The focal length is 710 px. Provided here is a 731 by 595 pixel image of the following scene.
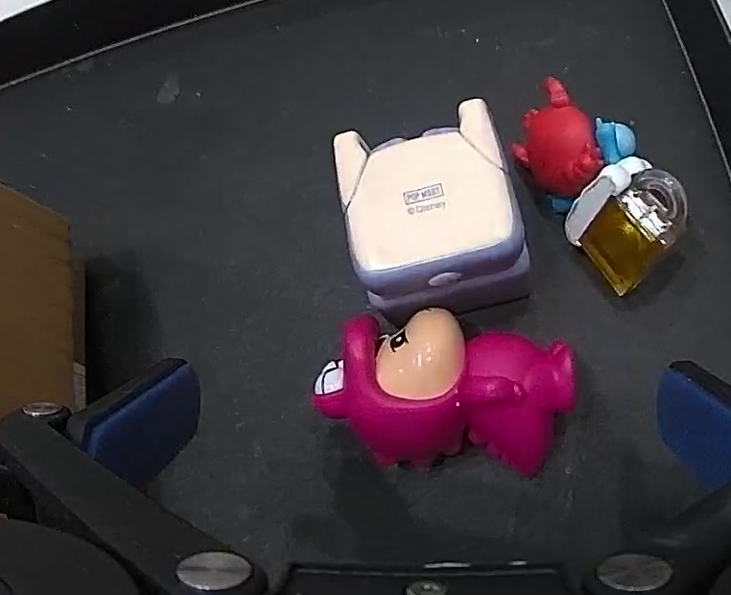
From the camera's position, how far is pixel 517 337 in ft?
0.606

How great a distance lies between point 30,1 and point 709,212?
1.069 ft

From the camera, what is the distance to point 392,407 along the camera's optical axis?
0.176 m

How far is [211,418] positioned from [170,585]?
0.537ft

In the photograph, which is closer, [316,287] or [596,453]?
[596,453]

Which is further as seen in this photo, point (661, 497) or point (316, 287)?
point (316, 287)

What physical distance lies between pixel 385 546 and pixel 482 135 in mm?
117

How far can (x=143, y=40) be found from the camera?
27.1 centimetres

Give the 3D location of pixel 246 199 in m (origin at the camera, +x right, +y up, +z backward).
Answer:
(-0.040, 0.033, -0.238)

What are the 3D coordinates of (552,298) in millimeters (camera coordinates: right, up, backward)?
(54, -1, -206)

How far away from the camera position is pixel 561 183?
19.5 cm

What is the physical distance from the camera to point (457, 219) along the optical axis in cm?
17.4

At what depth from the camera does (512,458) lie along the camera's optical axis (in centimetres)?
18.6

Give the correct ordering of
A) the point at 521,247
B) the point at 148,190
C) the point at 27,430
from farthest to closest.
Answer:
the point at 148,190, the point at 521,247, the point at 27,430

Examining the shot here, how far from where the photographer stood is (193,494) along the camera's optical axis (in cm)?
21.4

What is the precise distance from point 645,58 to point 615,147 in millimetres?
57

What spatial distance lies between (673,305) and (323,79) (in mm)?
141

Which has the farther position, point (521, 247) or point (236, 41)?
point (236, 41)

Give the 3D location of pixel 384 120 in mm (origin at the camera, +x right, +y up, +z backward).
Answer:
(6, 59, -234)

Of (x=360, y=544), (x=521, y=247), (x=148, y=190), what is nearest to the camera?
(x=521, y=247)

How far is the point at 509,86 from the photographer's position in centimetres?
22.6

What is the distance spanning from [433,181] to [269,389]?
8.4 centimetres

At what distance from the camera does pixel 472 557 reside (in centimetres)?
19.1
